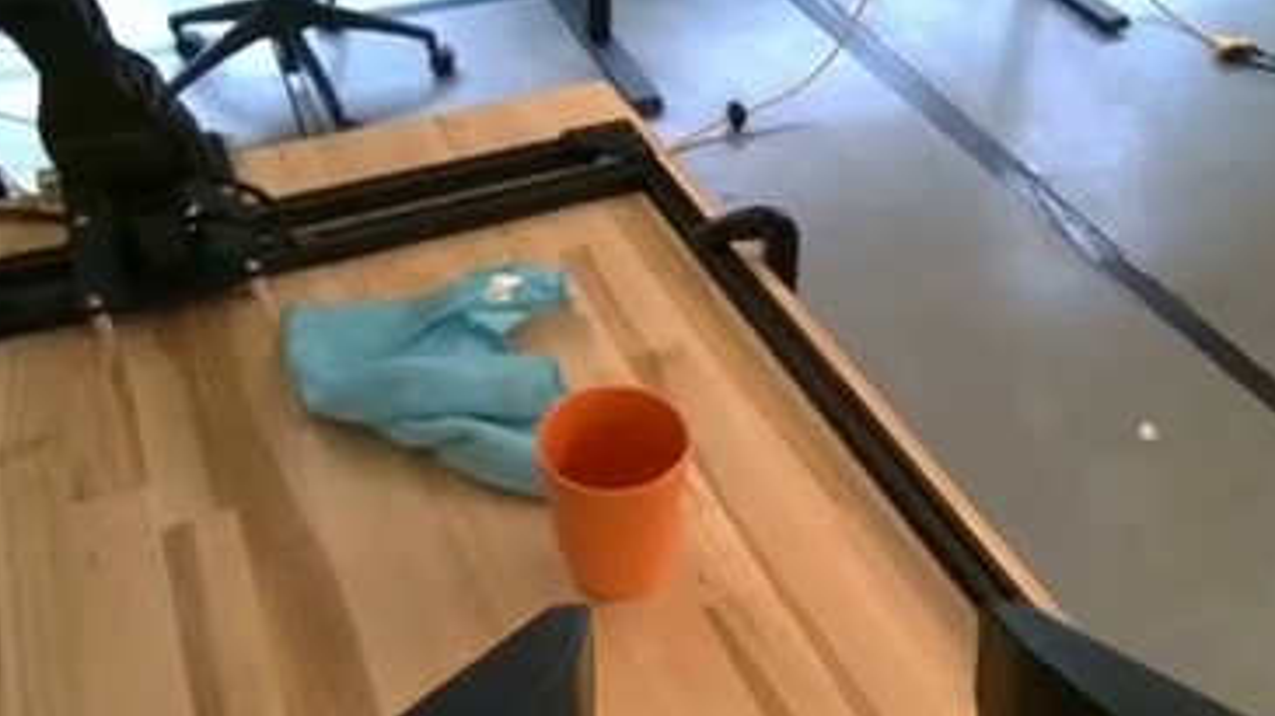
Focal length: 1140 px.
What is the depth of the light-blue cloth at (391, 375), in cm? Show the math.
Actual span ≈ 19.0 cm
Edges: (286, 371), (569, 383)
Apparent span = √((569 - 286)² + (383 - 371)²) = 283 px
Depth = focal length × actual span / apparent span = 1140 × 19.0 / 283 = 76.5 cm
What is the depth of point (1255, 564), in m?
1.81
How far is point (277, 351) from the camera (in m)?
0.79
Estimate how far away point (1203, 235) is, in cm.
246.7
